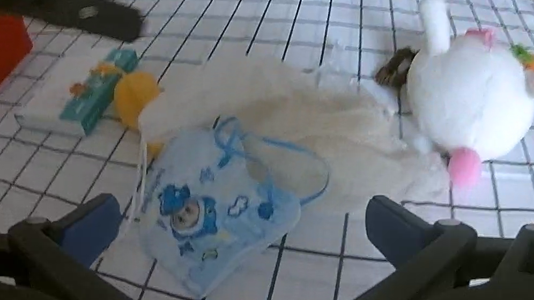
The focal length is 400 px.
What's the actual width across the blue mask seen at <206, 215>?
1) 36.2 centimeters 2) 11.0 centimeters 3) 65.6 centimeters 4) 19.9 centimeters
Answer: 2)
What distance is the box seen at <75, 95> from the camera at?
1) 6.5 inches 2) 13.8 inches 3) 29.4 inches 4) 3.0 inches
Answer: 2)
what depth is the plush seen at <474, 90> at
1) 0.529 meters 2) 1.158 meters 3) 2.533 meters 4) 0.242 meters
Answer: 4)
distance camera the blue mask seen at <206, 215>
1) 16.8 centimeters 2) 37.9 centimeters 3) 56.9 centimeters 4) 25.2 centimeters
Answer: 4)
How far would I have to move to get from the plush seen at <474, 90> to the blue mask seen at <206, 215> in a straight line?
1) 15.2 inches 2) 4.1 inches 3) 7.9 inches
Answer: 3)
